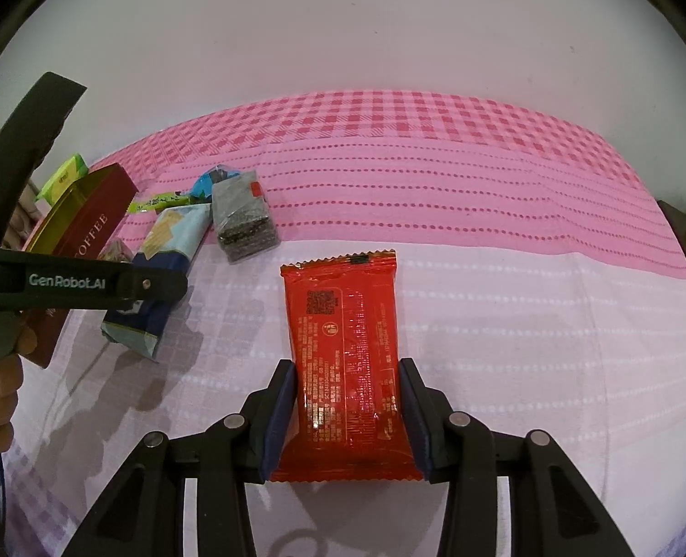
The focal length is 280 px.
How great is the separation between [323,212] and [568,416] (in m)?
0.194

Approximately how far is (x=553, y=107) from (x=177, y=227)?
18.79 inches

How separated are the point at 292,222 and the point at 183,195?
0.350 ft

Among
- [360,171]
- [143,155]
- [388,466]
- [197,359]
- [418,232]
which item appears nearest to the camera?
[388,466]

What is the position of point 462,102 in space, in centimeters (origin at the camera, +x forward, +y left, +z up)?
(27.9, -14.9, 22.4)

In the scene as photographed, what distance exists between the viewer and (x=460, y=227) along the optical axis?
0.167 meters

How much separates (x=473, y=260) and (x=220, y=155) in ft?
0.870

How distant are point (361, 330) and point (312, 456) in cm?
5.5

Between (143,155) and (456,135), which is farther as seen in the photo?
(143,155)

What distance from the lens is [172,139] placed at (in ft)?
1.112

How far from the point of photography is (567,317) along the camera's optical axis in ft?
0.406

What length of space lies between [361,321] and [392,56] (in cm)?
34.7

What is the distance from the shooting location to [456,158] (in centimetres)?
20.9

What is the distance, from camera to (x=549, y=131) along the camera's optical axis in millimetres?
242

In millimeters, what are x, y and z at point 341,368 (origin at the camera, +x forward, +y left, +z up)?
(105, 0, -35)

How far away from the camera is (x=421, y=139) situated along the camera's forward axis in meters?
0.230

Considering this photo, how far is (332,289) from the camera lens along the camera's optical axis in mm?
127

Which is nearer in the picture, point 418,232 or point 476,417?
point 476,417

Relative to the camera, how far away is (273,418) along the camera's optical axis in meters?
0.074

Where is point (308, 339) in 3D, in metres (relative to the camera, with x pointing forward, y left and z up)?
(0.114, 0.014, -0.025)

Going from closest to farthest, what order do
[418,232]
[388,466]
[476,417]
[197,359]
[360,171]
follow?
[388,466], [476,417], [197,359], [418,232], [360,171]

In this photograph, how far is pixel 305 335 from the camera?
0.115 metres

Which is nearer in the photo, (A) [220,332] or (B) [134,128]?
(A) [220,332]
